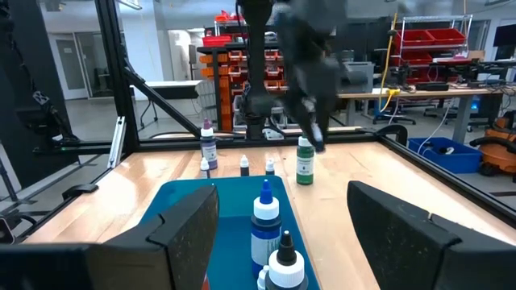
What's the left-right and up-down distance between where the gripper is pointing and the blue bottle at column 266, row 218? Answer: Aligning the claw with the blue bottle at column 266, row 218 in the gripper's own frame takes 0.3 centimetres to the left and 10.8 centimetres down.
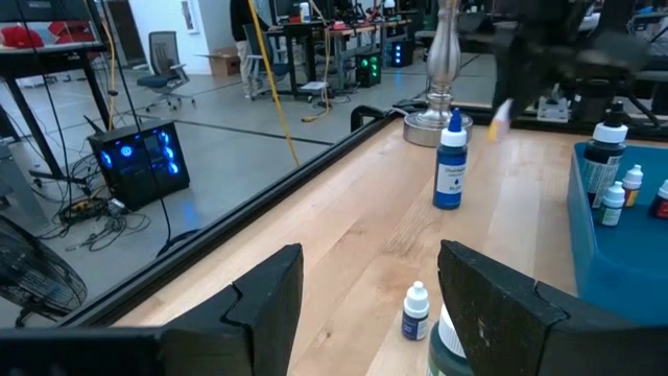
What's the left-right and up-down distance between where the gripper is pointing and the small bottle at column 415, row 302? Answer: Aligning the claw with the small bottle at column 415, row 302 in the gripper's own frame takes 4.5 centimetres to the right and 9.7 centimetres down.
